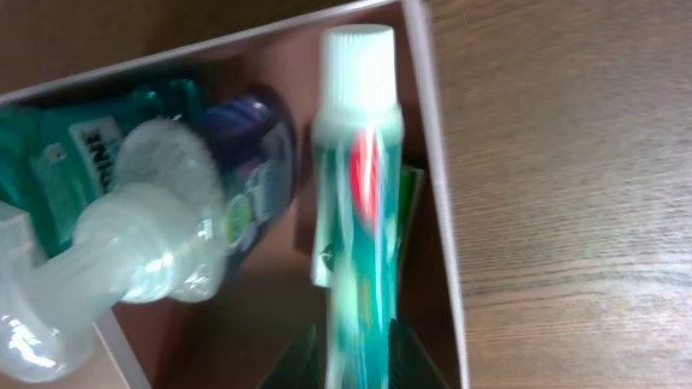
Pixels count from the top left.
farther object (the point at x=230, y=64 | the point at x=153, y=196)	The point at x=230, y=64.
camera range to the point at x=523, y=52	19.6 cm.
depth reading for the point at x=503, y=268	24.2 cm.
